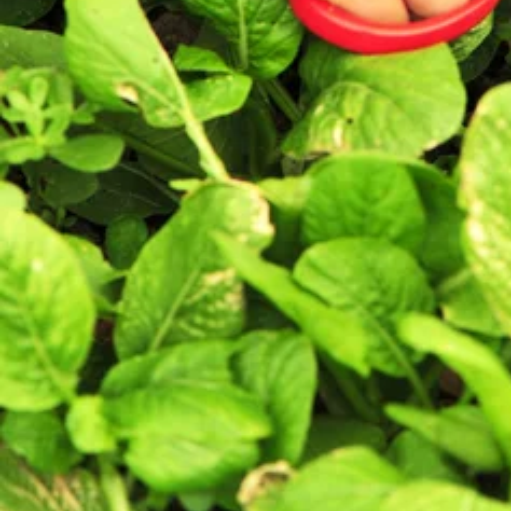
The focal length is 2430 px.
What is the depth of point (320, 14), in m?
0.896
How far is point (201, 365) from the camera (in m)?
0.823
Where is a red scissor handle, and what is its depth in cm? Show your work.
Location: (395, 35)
Edge pixels: (309, 29), (496, 5)
Span in pixels = sqrt((496 - 309)**2 + (29 - 5)**2) = 189 px
True span ~ 7.0 cm
Depth = focal length * true span / span in pixels = 2430 * 7.0 / 189 = 90.0 cm
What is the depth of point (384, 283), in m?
0.831
